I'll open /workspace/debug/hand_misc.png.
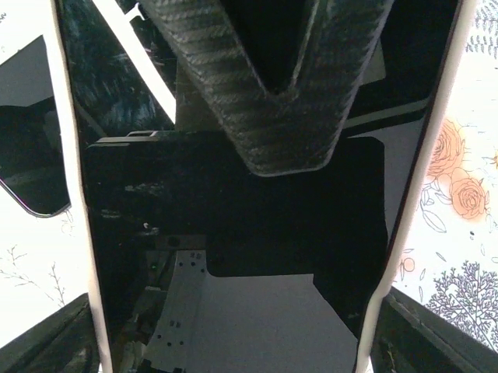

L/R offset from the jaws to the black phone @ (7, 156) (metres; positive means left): +0.109
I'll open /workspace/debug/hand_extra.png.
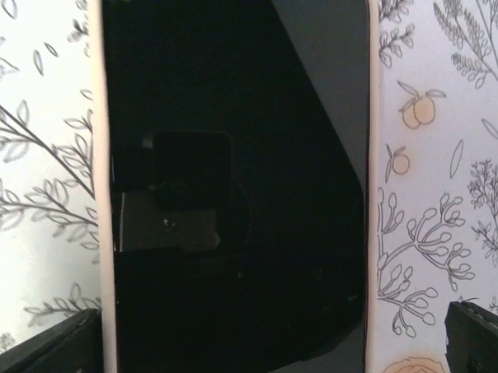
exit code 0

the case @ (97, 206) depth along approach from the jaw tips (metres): 0.011
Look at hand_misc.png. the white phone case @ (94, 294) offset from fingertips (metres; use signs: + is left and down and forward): +0.034, -0.014, -0.011
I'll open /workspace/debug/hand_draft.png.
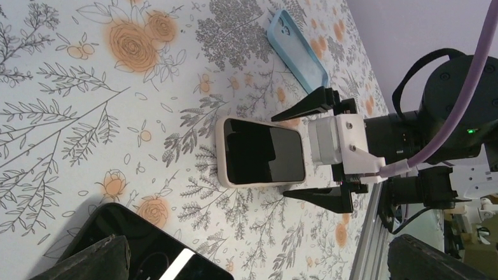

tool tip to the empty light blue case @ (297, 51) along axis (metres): 0.401
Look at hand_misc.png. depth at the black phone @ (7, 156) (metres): 0.156
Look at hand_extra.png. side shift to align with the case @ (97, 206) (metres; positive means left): +0.049
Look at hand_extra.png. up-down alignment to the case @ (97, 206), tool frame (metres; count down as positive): -0.030
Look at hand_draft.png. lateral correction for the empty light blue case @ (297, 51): right
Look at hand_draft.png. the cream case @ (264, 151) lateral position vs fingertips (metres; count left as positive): -0.010
